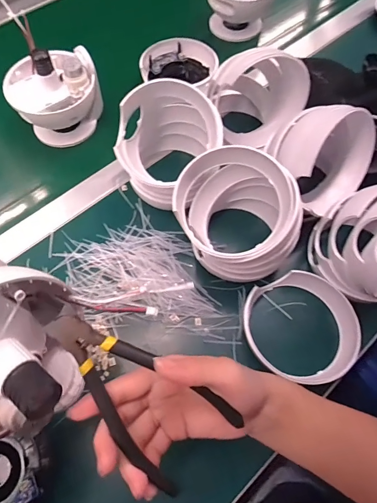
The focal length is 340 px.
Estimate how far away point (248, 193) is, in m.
0.32
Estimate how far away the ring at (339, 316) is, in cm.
36.2
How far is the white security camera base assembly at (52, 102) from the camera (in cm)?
47.6
